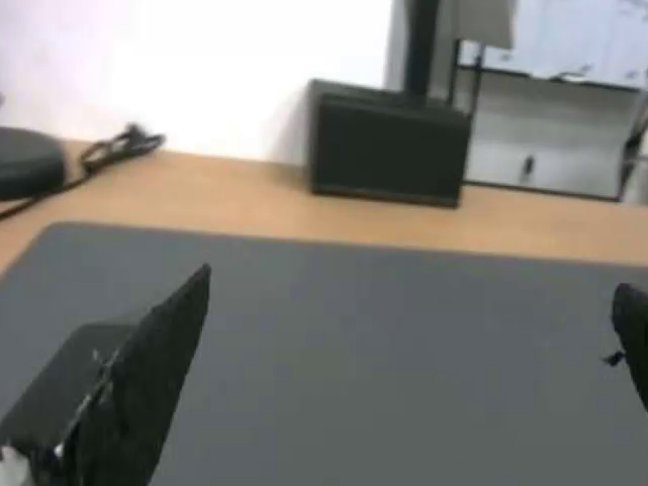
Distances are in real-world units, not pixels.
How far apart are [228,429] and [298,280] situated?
165mm

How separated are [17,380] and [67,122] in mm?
474

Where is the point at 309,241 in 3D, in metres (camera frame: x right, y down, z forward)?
(-0.013, 0.000, 0.493)

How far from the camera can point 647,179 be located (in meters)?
2.039

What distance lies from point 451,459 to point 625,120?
335.4 cm

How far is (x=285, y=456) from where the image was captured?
10.16 inches

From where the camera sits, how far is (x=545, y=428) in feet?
0.963

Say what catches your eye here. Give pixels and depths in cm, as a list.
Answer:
- black tissue box (389,141): 61.2 cm

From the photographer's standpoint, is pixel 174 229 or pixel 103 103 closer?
pixel 174 229

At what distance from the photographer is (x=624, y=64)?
9.048 ft

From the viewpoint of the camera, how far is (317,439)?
0.270m

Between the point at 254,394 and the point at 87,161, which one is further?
the point at 87,161

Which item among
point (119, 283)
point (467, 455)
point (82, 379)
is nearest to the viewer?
point (82, 379)

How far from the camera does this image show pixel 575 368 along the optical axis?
354 mm

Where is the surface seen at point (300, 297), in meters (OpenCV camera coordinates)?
(-0.018, 0.034, 0.400)

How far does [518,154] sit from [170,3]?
8.922ft

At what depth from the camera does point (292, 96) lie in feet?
2.334

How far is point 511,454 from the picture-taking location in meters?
0.272
